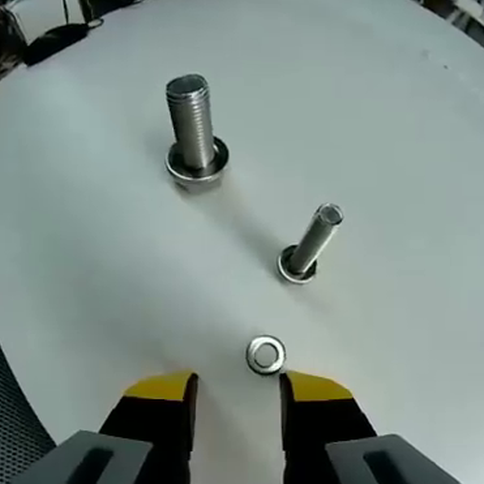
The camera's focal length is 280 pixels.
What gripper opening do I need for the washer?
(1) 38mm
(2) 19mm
(2)

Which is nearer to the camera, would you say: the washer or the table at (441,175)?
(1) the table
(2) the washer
(2)

